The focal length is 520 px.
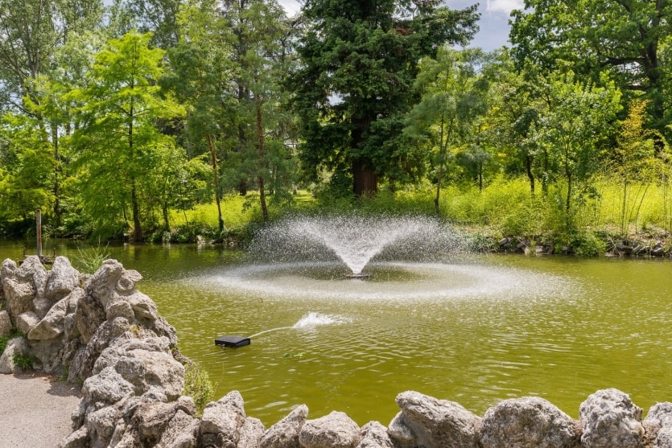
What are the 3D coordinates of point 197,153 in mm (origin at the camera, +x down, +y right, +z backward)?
(-4528, -8863, -33493)

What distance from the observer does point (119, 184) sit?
23298 mm

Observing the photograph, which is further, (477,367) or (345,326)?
(345,326)

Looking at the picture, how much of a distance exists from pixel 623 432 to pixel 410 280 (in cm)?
966

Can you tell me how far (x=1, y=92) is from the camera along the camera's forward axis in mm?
33763

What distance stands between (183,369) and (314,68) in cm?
2037

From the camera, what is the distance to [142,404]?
12.5 feet

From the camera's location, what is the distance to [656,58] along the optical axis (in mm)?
28967

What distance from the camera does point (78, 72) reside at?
29372mm

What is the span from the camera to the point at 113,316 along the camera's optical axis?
5.99 metres

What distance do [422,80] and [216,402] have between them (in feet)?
64.3

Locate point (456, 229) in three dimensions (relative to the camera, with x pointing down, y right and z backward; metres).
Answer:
(0.23, 4.79, -20.71)

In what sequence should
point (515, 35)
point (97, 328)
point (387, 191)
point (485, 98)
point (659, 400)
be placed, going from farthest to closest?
point (515, 35) > point (387, 191) > point (485, 98) > point (97, 328) > point (659, 400)

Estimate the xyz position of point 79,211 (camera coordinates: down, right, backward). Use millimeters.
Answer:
(-684, -14621, -29764)

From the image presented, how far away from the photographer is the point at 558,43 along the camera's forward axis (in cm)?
3067

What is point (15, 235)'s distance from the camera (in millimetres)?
29972

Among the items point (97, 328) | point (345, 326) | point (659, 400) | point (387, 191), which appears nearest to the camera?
point (659, 400)

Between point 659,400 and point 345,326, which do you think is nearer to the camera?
point 659,400

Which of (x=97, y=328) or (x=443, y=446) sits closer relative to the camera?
(x=443, y=446)

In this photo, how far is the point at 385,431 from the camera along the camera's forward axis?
3325mm

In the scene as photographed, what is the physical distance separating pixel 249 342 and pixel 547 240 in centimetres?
1461

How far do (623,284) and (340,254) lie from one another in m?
8.13

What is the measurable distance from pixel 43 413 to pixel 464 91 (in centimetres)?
1943
